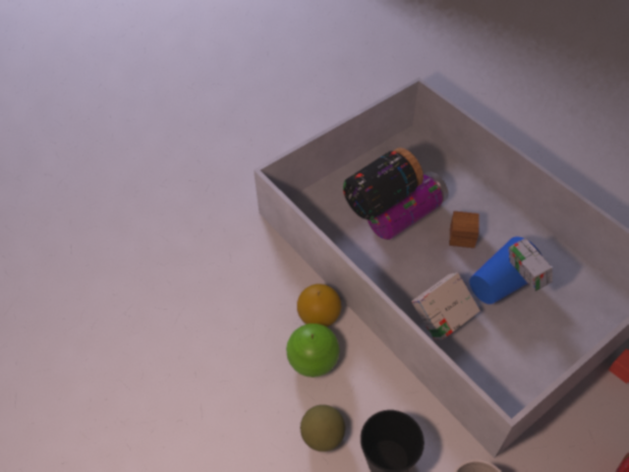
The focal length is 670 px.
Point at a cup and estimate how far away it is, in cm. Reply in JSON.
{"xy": [391, 442], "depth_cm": 99.6}
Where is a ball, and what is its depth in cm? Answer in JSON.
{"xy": [322, 428], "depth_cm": 94.8}
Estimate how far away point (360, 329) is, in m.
1.117
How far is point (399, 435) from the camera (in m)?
0.978
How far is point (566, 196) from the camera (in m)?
1.152
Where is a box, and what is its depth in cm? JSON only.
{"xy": [445, 306], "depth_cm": 108.5}
